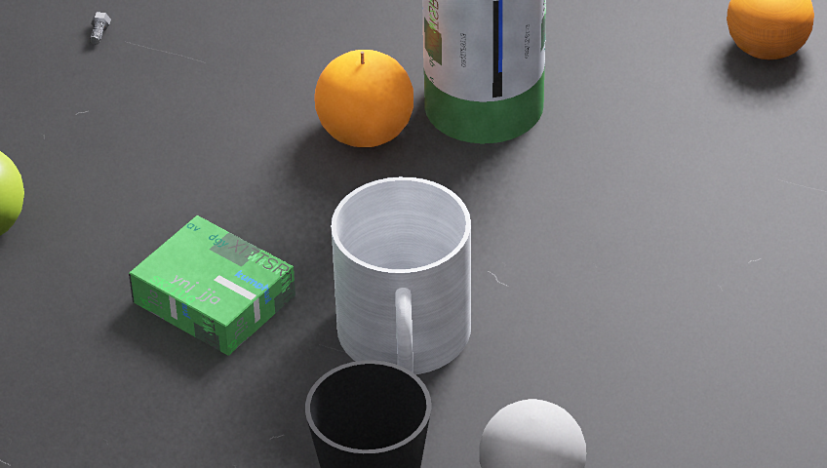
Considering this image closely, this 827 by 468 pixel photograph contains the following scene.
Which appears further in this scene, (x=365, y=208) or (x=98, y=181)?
(x=98, y=181)

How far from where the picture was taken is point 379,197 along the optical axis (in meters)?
1.67

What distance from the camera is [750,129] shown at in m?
1.83

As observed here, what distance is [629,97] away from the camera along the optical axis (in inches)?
73.26

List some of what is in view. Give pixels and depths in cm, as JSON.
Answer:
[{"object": "box", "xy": [213, 285], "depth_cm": 168.5}, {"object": "bolt", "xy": [98, 26], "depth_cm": 191.8}]

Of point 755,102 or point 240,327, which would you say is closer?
point 240,327

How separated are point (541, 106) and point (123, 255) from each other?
32.8cm

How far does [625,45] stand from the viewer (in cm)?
190.5

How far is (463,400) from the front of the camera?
5.397ft

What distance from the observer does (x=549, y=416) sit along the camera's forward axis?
1545 millimetres

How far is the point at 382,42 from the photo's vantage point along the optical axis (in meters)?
1.91

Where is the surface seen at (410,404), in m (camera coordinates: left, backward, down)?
(0.002, -1.559, 0.105)

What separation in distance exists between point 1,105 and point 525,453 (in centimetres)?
55.1

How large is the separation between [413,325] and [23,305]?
27.9 cm

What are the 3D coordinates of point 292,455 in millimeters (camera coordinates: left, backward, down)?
(78, -1613, 142)

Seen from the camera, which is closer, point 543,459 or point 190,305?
point 543,459

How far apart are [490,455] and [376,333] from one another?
136 mm

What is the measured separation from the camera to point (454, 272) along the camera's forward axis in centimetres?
161.9
